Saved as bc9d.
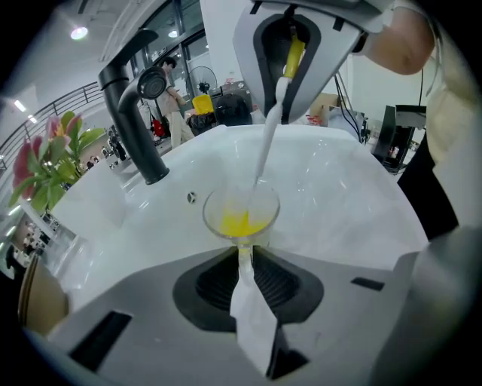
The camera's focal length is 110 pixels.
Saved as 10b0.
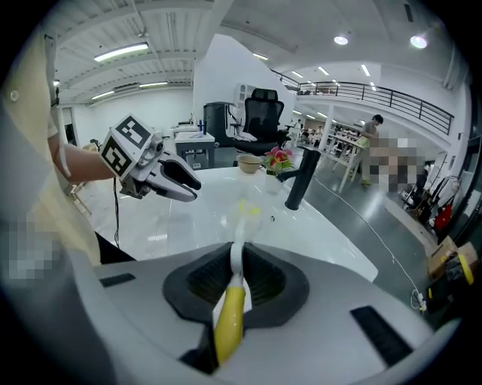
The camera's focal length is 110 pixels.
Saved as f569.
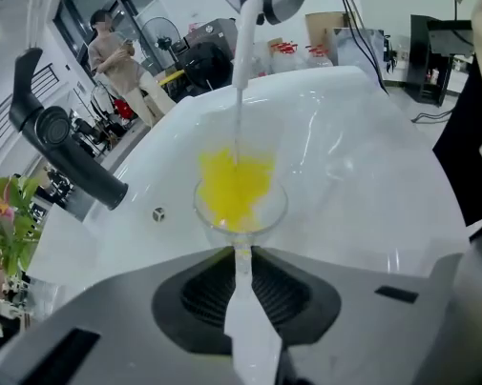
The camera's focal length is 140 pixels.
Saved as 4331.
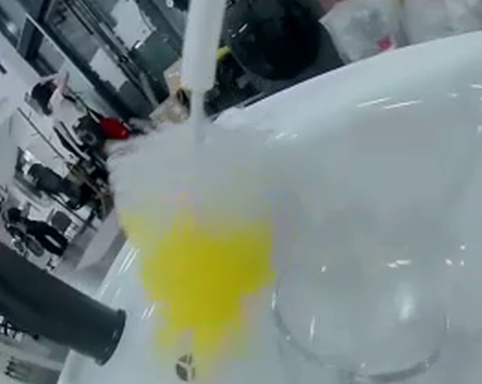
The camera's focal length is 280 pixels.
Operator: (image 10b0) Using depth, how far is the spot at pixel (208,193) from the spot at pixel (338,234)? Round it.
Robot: Around 0.41 m.
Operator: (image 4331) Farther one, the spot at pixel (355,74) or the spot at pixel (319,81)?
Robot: The spot at pixel (319,81).
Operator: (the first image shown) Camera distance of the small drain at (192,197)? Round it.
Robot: Around 0.15 m.
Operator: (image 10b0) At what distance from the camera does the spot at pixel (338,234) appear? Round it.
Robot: Around 0.24 m.
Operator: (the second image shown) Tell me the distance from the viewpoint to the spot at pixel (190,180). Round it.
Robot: Around 0.24 m.
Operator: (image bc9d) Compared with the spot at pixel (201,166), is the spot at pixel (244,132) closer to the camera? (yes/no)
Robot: No.
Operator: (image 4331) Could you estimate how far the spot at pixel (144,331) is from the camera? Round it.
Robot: Around 0.19 m.
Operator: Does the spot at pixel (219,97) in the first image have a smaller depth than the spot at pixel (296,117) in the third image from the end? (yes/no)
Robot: Yes.
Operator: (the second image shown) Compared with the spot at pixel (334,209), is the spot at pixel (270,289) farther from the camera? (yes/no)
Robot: No.
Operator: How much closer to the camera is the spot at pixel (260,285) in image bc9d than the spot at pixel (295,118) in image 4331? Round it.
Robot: 0.18 m.
